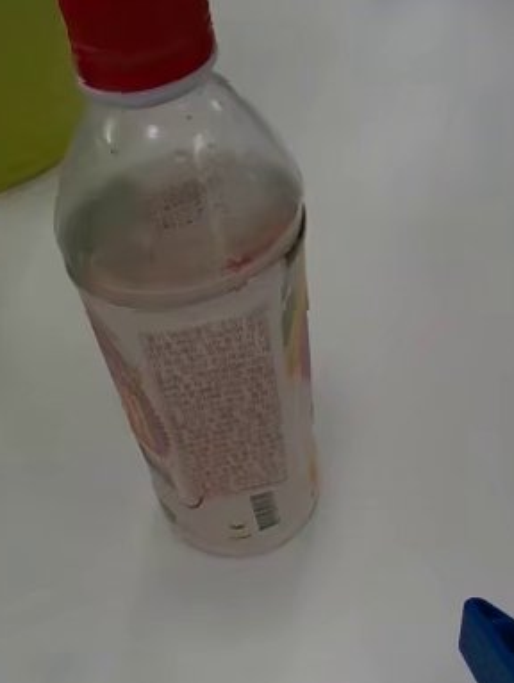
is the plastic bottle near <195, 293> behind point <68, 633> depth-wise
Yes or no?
no
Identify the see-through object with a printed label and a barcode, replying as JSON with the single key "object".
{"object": "plastic bottle"}
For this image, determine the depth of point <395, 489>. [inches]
11.6 inches
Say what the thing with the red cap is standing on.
a white surface
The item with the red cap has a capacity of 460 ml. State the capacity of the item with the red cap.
460 ml
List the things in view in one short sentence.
There is a clear plastic bottle with a red cap, part of a green object and part of a blue object on a white surface.
